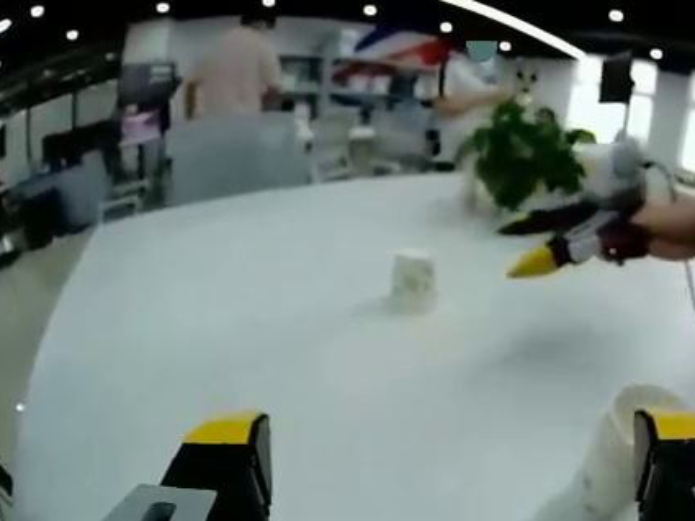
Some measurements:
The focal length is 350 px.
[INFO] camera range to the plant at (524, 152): 64.1 cm
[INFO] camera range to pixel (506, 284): 52.9 cm
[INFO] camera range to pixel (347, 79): 480.8 cm
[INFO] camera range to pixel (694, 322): 36.9 cm
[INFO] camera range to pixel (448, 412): 30.6 cm
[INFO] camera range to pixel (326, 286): 54.0 cm
